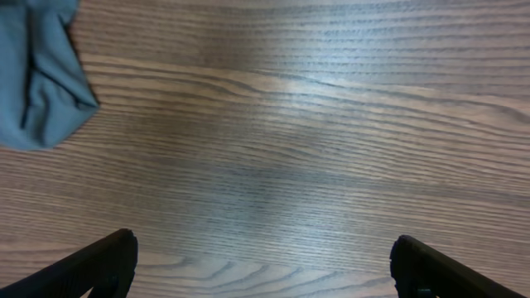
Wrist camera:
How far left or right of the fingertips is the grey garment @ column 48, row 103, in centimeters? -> 14.2 left
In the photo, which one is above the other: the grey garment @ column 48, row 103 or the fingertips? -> the grey garment @ column 48, row 103
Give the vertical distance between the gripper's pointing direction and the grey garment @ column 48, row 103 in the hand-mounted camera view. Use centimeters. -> 2.2 up
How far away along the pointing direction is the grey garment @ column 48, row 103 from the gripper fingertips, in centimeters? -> 9.9
